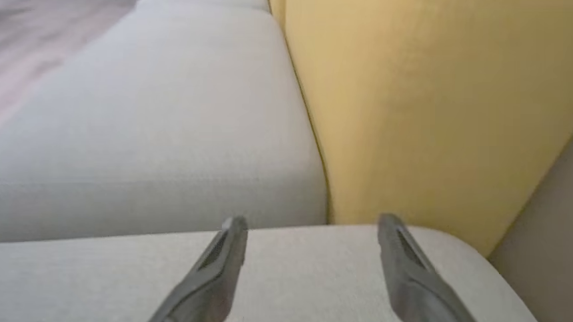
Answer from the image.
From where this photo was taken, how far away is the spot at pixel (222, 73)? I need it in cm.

75 cm

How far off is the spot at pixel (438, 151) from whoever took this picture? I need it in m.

0.42 m

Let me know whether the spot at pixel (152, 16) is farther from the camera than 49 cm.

yep

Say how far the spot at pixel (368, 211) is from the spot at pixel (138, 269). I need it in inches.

13 in

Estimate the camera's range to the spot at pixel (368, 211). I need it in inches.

19 in

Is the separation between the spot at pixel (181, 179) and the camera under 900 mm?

yep

